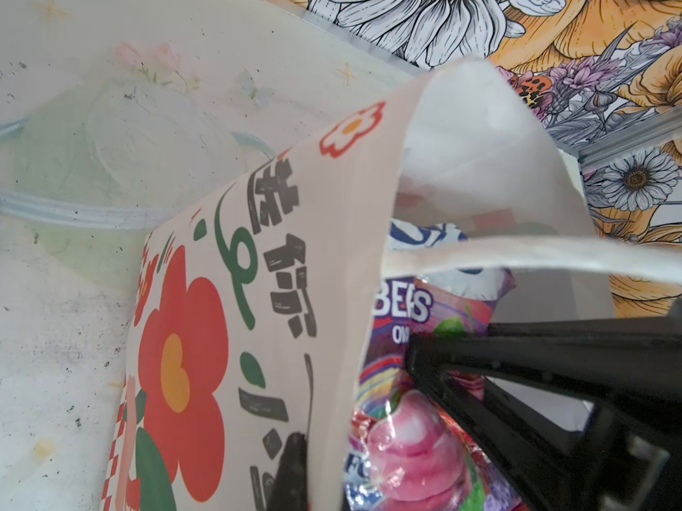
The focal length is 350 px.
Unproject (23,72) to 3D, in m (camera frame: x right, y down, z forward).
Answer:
(-0.271, -0.145, 0.271)

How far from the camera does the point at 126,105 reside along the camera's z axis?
312 mm

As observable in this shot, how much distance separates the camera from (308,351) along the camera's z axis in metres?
0.086

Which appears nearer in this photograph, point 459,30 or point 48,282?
point 48,282

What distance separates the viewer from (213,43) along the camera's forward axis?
37.7 cm

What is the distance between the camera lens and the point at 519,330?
5.02 inches

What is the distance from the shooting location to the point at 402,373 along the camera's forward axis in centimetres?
13.0

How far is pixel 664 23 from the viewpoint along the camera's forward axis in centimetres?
54.3

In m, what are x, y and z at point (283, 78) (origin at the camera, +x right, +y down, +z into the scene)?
(-0.072, -0.200, 0.418)

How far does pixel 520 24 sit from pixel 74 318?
652 millimetres

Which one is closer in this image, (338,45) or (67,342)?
(67,342)

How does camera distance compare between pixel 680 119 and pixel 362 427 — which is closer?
pixel 362 427

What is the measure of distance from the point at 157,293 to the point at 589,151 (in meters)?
0.949

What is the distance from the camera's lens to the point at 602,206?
825mm

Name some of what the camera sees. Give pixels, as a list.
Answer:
- cord handle [577,257]

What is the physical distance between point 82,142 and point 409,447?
1.095ft

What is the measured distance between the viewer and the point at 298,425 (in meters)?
0.086

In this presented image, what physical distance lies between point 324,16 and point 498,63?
29.7 cm
